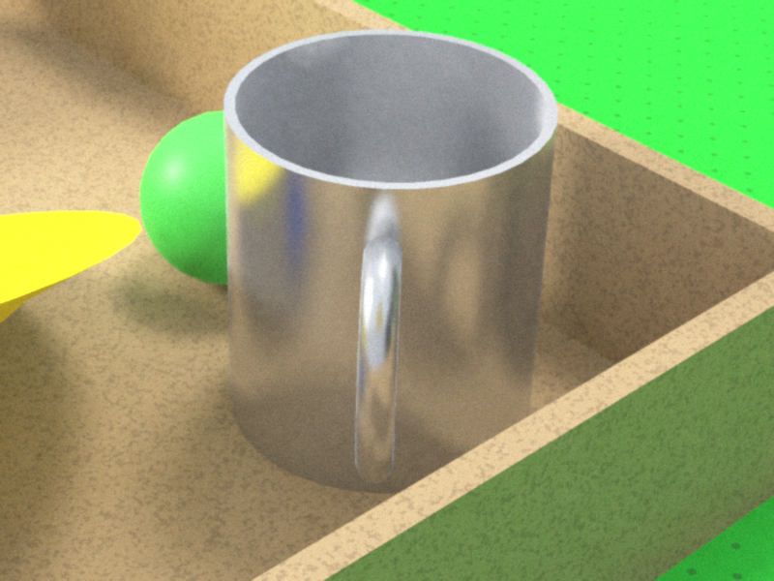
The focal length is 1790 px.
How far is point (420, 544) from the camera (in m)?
0.394
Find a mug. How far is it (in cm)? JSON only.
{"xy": [380, 245], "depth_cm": 45.3}
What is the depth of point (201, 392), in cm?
54.4
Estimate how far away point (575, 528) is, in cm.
44.1
